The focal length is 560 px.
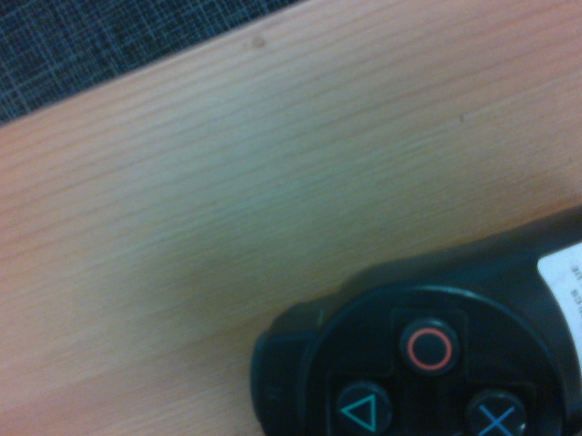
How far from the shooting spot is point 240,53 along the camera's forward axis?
0.126 meters

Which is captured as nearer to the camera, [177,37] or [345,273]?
[345,273]

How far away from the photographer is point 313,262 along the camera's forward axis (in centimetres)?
13.3

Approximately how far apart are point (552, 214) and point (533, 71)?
0.033 meters

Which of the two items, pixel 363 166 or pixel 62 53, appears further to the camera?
pixel 62 53

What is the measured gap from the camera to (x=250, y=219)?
13.2 centimetres

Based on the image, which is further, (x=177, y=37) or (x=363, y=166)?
(x=177, y=37)

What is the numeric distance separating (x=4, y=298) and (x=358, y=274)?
0.085m

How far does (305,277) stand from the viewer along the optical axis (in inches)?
5.25

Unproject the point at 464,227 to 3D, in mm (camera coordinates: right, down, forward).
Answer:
(41, 2, 131)

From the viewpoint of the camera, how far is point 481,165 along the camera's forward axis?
129mm

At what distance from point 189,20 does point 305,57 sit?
1.729ft

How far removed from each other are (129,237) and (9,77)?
0.577 m

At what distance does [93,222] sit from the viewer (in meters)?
0.132

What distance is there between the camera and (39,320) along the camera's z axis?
0.444 feet

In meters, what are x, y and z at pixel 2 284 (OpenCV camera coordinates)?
(-0.069, 0.016, 0.134)

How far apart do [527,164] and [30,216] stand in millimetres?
116

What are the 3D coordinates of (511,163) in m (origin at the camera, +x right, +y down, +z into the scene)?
(0.051, -0.013, 0.129)

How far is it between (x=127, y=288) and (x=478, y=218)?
0.085 m

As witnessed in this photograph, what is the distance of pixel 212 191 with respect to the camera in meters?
0.131

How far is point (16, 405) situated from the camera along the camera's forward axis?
0.138 metres
